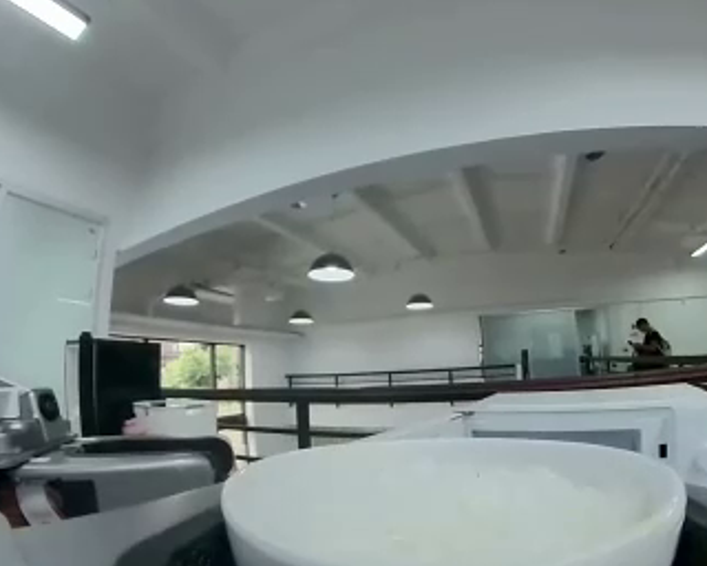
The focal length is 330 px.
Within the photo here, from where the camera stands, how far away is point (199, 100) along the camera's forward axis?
2.748 m

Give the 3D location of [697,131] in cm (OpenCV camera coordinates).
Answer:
(160.3, -82.8, 100.9)

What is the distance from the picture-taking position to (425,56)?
1792 millimetres

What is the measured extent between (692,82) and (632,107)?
17.40 inches

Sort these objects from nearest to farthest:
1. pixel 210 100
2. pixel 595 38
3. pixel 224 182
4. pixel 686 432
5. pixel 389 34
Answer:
pixel 686 432 < pixel 595 38 < pixel 389 34 < pixel 224 182 < pixel 210 100

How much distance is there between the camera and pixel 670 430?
0.954 feet

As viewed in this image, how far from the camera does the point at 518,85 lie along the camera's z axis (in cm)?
147.9

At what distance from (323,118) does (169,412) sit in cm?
174.3

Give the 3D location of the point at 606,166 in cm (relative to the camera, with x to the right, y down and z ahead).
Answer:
(319.9, -164.8, 344.7)

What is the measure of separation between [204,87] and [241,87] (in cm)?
53.2

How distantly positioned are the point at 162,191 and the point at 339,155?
1716 millimetres

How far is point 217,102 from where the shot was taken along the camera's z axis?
8.556 ft

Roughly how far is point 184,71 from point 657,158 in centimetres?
532.7

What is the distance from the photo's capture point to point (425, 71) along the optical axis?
5.778 feet

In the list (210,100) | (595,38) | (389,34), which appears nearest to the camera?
(595,38)

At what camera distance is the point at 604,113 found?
1229 millimetres

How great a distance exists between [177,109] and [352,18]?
1740 millimetres

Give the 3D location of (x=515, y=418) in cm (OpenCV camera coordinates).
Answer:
(24.9, 21.8, 45.6)

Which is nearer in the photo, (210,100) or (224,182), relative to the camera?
(224,182)

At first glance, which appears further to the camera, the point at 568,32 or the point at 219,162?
the point at 219,162

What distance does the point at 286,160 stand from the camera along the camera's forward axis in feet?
6.774

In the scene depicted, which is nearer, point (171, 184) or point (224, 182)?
point (224, 182)

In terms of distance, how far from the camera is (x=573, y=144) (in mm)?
1368
